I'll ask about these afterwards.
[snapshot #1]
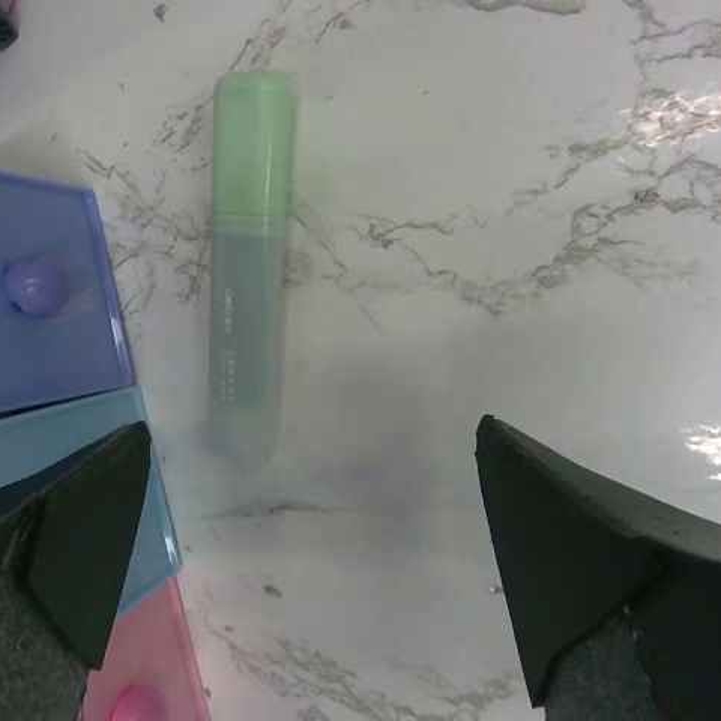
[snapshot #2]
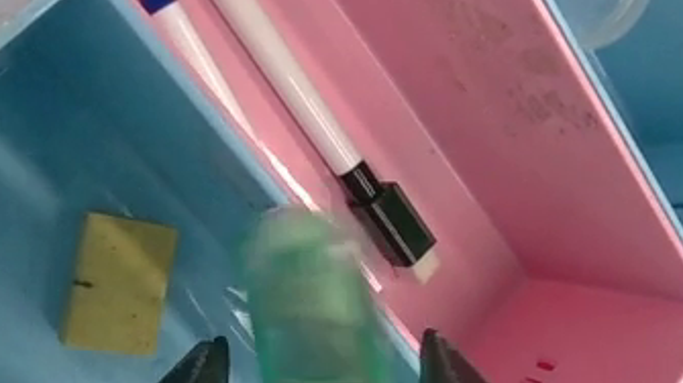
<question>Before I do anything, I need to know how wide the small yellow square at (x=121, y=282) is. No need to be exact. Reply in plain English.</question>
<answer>23 mm</answer>
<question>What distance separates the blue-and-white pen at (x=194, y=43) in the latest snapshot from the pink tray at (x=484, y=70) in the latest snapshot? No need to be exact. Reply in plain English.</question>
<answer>About 73 mm apart.</answer>
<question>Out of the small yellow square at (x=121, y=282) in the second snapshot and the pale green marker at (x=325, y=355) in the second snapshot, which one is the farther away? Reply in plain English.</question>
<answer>The small yellow square sits farther back.</answer>
